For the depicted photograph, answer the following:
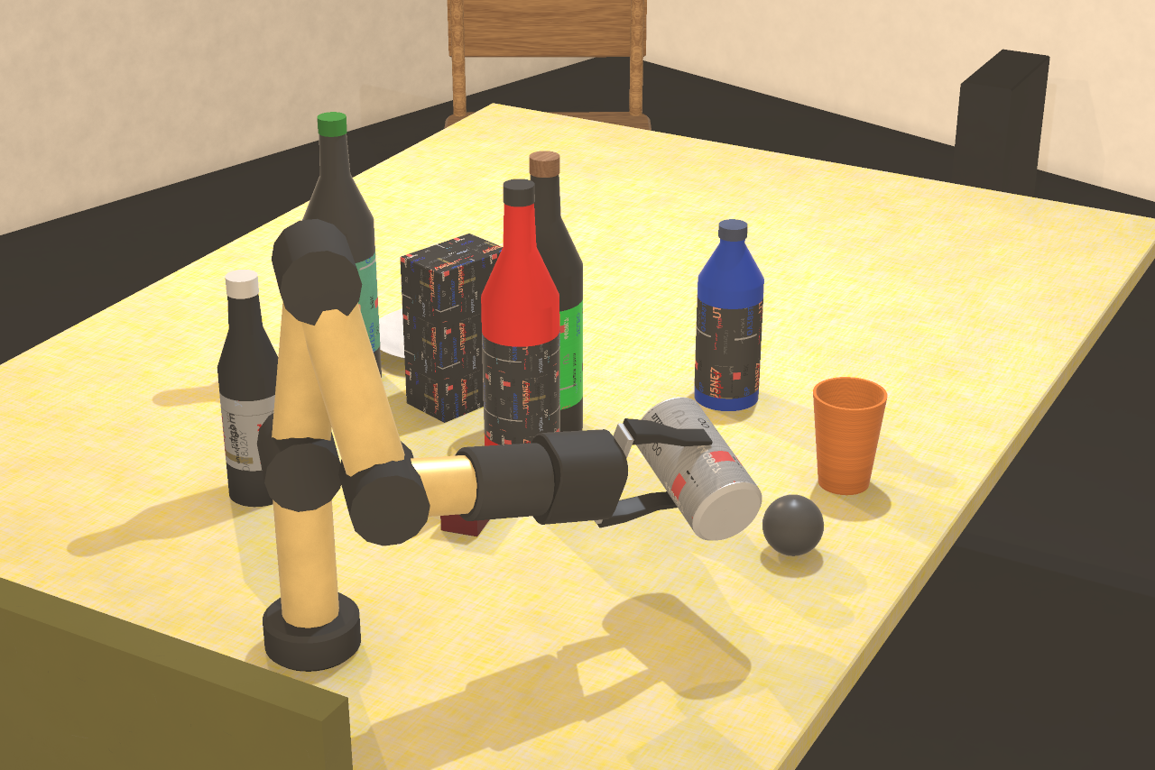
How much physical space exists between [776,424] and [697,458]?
0.404 meters

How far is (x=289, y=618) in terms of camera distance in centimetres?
158.0

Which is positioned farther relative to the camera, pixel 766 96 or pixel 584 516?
pixel 766 96

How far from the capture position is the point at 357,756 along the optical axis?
147.8 cm

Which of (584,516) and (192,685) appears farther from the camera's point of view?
(584,516)

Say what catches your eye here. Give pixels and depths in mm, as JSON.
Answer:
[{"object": "cup", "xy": [847, 432], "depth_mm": 1807}, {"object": "bottle", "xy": [245, 389], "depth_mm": 1769}]

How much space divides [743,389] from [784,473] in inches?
5.71

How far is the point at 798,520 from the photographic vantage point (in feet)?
5.619

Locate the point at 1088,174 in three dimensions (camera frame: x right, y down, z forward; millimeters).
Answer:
(1356, -559, 4994)

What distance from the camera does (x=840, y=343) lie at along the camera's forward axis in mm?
2161

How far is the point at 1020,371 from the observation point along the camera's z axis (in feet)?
6.877

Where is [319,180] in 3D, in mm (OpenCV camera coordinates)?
(-269, -214, 1969)

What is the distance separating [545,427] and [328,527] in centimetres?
35.6

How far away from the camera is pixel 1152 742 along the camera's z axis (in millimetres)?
2842

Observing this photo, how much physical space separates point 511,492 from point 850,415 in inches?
16.99

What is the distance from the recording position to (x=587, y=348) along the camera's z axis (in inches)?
84.56

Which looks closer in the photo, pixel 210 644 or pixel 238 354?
pixel 210 644

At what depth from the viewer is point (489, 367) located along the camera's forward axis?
5.995 feet
